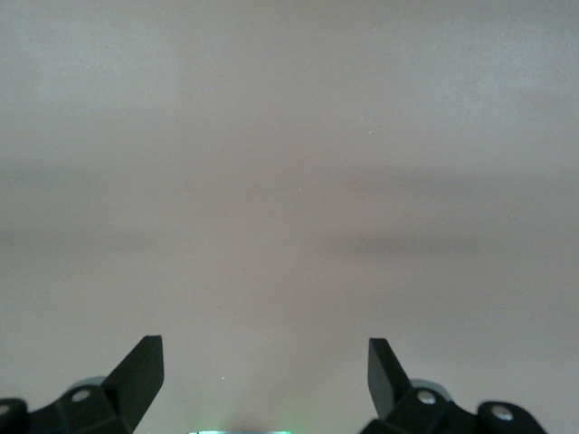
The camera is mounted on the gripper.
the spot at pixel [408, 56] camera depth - 46.0 centimetres
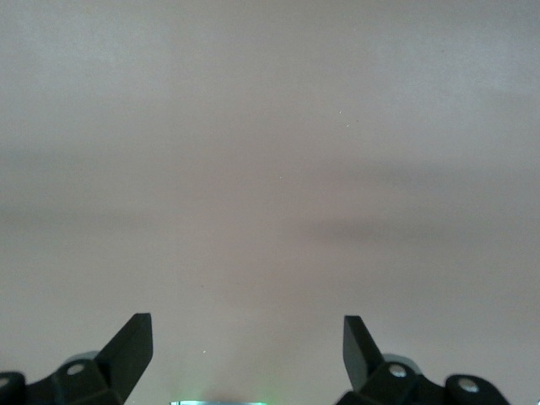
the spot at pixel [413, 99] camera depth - 47.9 centimetres
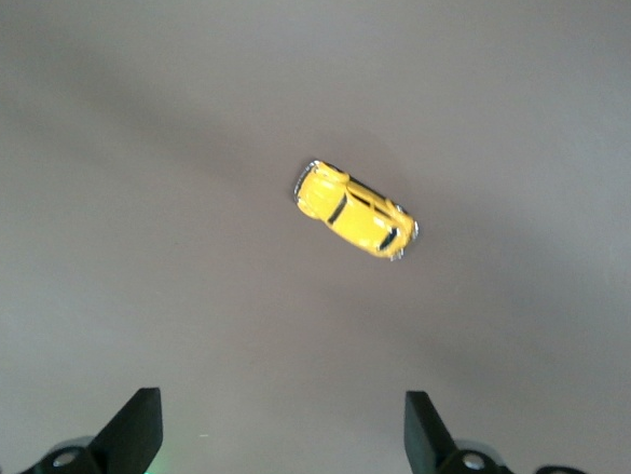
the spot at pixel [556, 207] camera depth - 35.1 centimetres
